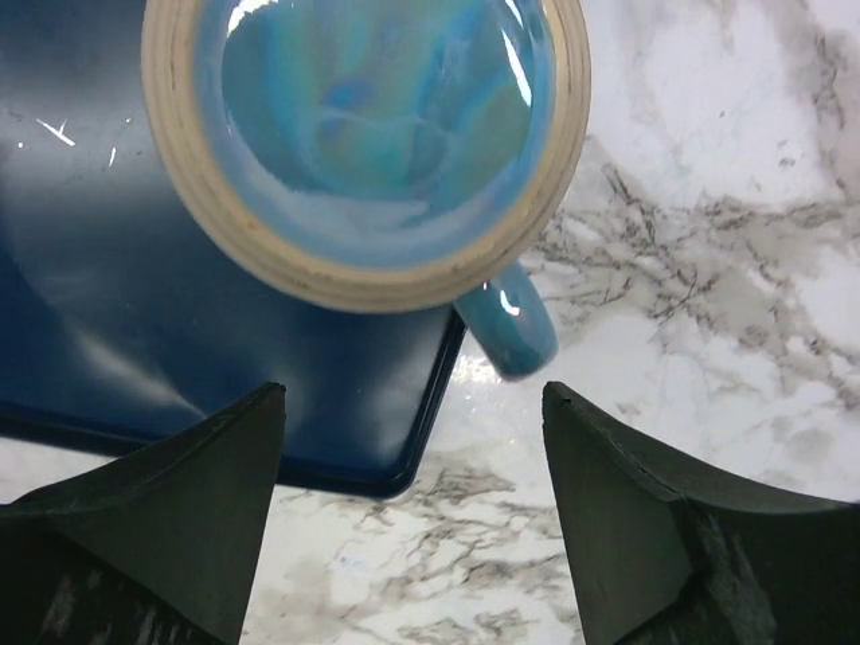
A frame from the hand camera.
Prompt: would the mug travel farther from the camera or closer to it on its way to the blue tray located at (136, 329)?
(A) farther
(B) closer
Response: (A) farther

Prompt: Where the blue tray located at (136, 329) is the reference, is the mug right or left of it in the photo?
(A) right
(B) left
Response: (A) right

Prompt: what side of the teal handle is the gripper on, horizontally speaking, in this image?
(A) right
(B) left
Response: (B) left

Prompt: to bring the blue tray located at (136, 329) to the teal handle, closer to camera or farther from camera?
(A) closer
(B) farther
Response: (A) closer

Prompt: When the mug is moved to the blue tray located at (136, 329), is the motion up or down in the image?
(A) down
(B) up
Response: (A) down

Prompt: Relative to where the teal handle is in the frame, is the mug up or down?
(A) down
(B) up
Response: (B) up

